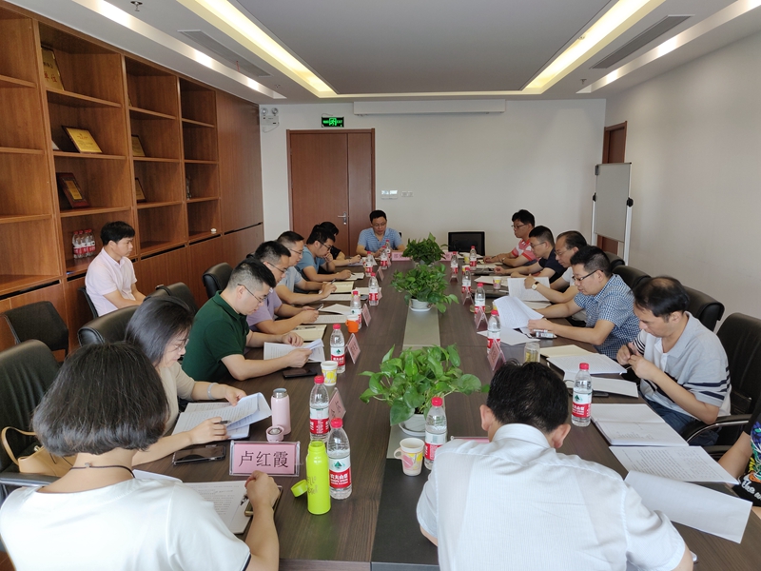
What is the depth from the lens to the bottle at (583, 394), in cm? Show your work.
Edges: (583, 362), (580, 426)
True size across the line of sight ≈ 24.3 cm
Size in pixels = √((583 − 580)² + (426 − 362)²) = 64 px
Focal length ≈ 550 px
Distance from the camera = focal length × true size ÷ size in pixels = 550 × 24.3 ÷ 64 = 208.8 cm
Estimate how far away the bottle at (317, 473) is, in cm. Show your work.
Edges: (316, 441), (319, 514)
True size across the line of sight ≈ 19.5 cm
Size in pixels = √((319 − 316)² + (514 − 441)²) = 73 px
Distance from the camera = focal length × true size ÷ size in pixels = 550 × 19.5 ÷ 73 = 146.9 cm
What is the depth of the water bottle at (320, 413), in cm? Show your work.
Edges: (318, 375), (319, 440)
True size across the line of sight ≈ 22.0 cm
Size in pixels = √((319 − 318)² + (440 − 375)²) = 65 px
Distance from the camera = focal length × true size ÷ size in pixels = 550 × 22.0 ÷ 65 = 186.2 cm
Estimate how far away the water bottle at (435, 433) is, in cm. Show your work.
Edges: (433, 396), (431, 469)
True size across the line of sight ≈ 23.2 cm
Size in pixels = √((433 − 431)² + (469 − 396)²) = 73 px
Distance from the camera = focal length × true size ÷ size in pixels = 550 × 23.2 ÷ 73 = 174.8 cm
